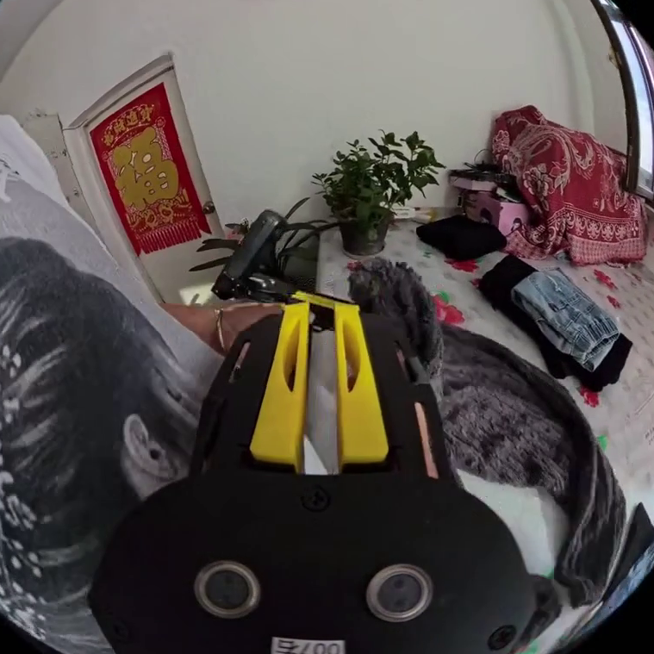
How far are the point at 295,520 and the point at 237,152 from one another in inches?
54.53

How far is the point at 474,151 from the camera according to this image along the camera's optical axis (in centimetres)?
102.1

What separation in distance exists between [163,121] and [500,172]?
70.77 inches

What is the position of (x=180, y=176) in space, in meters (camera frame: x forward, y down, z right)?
(1.040, -0.848, -0.819)

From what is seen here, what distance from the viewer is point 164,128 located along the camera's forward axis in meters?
0.825

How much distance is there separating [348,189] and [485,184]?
789 millimetres

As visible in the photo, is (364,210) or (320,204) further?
(320,204)

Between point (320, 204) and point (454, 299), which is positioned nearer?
point (454, 299)

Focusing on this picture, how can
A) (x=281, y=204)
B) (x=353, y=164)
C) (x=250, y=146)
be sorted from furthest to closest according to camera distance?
(x=281, y=204) > (x=250, y=146) > (x=353, y=164)

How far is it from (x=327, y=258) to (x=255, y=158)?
2.131 feet

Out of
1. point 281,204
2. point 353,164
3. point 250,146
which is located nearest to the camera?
point 353,164

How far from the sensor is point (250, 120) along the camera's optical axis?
2.851ft

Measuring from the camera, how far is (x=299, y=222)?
1.258m

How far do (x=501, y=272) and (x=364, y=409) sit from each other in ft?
3.232

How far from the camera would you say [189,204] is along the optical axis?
46.03 inches

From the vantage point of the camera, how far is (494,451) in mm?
440

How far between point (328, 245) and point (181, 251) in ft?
3.282

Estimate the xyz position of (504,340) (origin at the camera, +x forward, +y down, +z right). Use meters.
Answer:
(0.666, 0.051, 0.574)

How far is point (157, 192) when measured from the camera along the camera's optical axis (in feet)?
3.531

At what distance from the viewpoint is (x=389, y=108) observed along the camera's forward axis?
886mm

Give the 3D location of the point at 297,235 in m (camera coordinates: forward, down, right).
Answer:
(1.338, -0.532, -0.167)

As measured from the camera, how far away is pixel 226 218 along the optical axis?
1.225m

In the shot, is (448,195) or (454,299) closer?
(454,299)
